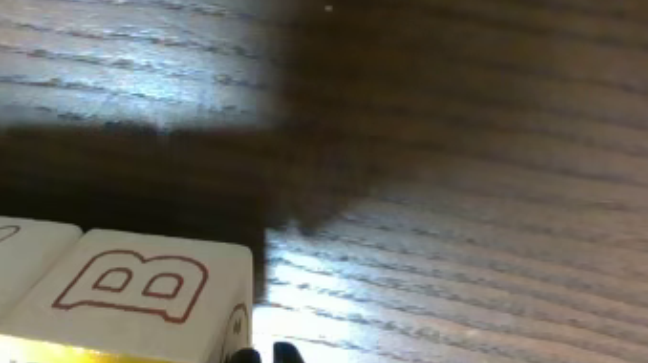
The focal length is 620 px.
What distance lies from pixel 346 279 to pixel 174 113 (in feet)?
0.145

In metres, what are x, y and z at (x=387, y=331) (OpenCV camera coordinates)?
(0.012, 0.029, 0.122)

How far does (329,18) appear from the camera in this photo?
0.329 feet

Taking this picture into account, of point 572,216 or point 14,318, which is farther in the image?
point 572,216

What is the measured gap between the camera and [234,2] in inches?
3.91

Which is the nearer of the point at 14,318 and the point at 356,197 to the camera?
the point at 14,318

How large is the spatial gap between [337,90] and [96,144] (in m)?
0.044

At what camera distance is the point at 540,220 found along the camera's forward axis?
11.3 centimetres

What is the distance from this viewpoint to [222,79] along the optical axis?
0.105 m

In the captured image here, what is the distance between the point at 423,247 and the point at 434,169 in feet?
0.050

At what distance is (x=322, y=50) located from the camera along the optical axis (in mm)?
102

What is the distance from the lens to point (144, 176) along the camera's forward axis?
0.365ft

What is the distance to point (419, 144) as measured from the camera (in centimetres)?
10.8

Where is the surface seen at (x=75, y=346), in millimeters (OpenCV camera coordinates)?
(-33, 22, 79)

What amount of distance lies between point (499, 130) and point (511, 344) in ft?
0.141

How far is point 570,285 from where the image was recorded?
118 millimetres

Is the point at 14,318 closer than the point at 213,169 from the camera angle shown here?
Yes

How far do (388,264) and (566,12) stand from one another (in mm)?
51

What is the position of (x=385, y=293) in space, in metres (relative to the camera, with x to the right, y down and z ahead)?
(0.011, 0.021, 0.119)

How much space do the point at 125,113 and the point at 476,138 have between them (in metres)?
0.061

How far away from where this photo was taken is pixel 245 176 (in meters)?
0.111
